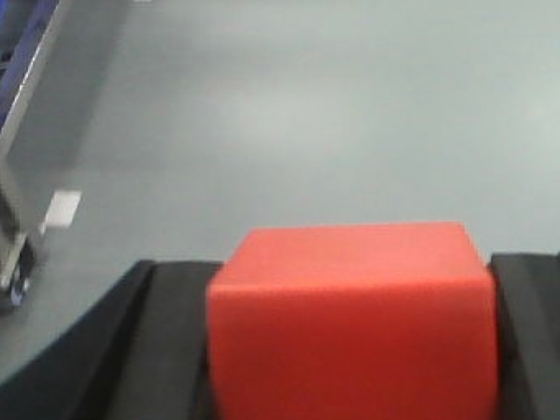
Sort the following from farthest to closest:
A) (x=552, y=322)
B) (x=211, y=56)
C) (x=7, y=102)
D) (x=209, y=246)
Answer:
(x=211, y=56) → (x=209, y=246) → (x=7, y=102) → (x=552, y=322)

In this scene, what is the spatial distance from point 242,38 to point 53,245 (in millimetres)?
571

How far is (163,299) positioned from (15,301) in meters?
1.253

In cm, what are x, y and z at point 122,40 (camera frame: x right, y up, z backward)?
(-32.6, 35.3, -169.3)

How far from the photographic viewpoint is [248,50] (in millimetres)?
1646

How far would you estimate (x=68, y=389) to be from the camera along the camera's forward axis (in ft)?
0.287

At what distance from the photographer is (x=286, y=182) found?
1.429 m

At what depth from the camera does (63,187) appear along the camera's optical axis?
4.804 feet

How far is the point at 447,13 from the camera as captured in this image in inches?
65.55

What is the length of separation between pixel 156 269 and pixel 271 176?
1329mm

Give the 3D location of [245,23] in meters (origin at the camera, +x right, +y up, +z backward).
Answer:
(-0.074, 0.392, -1.693)

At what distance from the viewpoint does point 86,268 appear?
1362 mm

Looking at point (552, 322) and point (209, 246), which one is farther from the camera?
point (209, 246)

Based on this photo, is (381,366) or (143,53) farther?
(143,53)

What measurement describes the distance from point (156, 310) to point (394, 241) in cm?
3.2

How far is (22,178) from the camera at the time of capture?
148.6cm

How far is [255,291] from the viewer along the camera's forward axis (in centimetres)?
9.7

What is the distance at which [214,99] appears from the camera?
1567 mm

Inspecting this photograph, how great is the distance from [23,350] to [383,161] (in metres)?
0.648

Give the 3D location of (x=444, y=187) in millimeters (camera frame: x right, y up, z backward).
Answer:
(285, 37, -1396)

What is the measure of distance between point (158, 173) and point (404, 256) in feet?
4.546

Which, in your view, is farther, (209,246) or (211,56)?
(211,56)

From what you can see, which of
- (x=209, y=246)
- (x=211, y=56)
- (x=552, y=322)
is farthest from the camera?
(x=211, y=56)
